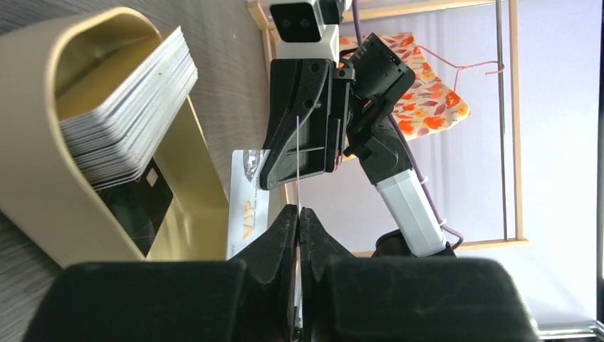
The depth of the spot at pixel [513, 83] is 82 cm.
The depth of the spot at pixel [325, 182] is 94 cm.
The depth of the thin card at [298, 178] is 27 cm.
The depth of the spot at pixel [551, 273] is 95 cm.
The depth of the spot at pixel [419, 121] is 65 cm.
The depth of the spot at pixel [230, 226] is 20 cm.
